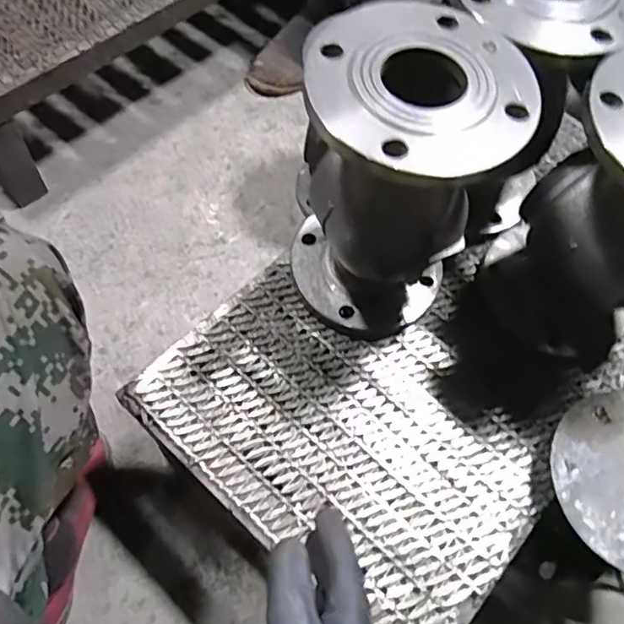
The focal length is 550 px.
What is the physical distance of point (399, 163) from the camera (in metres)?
0.375

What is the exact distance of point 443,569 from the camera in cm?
50.8

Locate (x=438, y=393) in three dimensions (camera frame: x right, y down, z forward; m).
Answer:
(0.136, 0.087, 0.594)

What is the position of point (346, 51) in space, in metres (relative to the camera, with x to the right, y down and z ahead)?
(0.026, -0.195, 0.416)

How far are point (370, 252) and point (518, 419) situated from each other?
0.838 ft

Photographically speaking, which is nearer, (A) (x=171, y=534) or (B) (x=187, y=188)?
(A) (x=171, y=534)

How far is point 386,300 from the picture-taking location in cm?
62.5

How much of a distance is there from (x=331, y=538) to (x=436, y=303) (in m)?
0.319

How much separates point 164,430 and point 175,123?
64.2cm

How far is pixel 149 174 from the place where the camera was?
0.946 metres

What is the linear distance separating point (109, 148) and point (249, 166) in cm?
25.2

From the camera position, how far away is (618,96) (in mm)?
412

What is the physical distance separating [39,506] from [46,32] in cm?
68.7

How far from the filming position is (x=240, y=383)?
0.585 m

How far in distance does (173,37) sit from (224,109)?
23.0 centimetres

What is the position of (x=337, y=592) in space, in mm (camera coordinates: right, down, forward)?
(17, 183, 361)

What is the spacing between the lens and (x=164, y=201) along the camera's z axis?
0.922m

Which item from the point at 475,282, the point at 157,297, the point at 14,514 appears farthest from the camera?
the point at 157,297

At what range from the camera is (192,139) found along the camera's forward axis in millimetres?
979

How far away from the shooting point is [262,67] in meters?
1.010

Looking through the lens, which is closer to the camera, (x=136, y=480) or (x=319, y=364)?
(x=319, y=364)

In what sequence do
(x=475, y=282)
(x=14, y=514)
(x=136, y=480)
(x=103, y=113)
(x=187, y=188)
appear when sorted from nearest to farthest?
(x=14, y=514) → (x=475, y=282) → (x=136, y=480) → (x=187, y=188) → (x=103, y=113)
